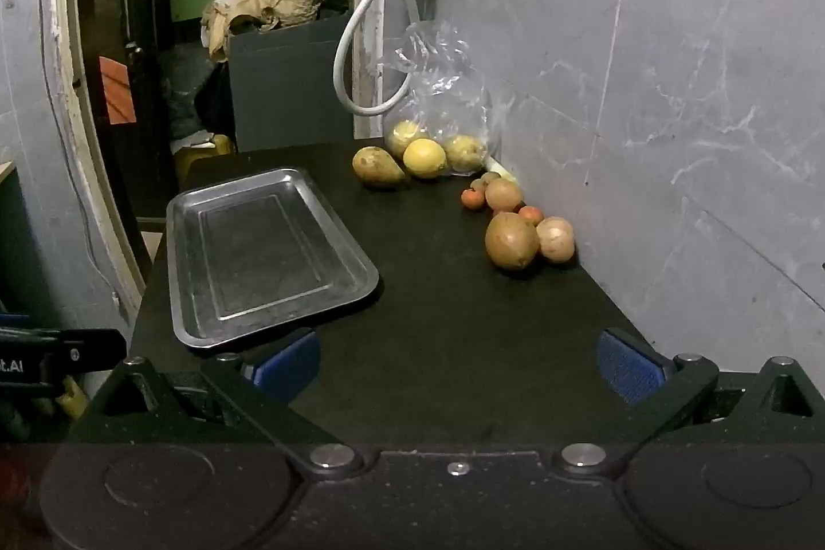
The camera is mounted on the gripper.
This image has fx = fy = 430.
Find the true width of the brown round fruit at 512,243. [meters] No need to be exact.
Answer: Best guess: 0.06 meters.
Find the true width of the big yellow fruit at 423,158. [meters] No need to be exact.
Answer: Best guess: 0.06 meters.
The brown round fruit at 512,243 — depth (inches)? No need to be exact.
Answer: Maybe 17 inches.
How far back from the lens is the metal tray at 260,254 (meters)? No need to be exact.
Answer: I'd say 0.43 meters.
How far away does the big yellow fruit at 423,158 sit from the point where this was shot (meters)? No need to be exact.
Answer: Close to 0.58 meters.
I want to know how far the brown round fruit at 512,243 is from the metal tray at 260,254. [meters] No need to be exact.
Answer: Approximately 0.27 meters.
